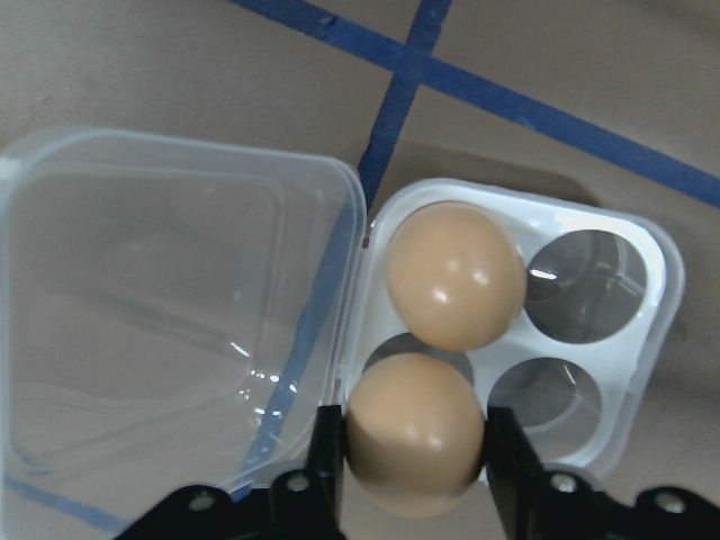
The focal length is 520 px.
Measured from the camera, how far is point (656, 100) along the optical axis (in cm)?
18.4

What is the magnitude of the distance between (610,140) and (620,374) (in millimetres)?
84

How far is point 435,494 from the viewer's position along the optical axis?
0.136 meters

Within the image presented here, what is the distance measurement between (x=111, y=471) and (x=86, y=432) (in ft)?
0.063

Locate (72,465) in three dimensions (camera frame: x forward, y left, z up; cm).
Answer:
(20.4, 11.5, -7.6)

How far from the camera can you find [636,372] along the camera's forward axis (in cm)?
18.5

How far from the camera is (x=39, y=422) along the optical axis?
0.200 meters

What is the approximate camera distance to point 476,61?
18.3 centimetres

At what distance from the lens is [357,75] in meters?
0.185

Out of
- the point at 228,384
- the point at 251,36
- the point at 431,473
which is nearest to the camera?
the point at 431,473

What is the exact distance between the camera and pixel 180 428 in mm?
206

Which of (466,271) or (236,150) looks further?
(236,150)

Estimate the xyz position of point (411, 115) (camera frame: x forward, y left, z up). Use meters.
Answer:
(0.188, -0.017, 0.056)

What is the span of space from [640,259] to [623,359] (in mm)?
36

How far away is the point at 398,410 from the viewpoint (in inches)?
5.48

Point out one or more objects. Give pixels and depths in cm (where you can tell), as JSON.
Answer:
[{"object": "brown egg", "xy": [415, 435], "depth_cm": 13.6}, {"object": "clear four-cup egg tray", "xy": [646, 270]}]

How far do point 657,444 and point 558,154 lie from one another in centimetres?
13.1

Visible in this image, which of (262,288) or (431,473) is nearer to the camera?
(431,473)
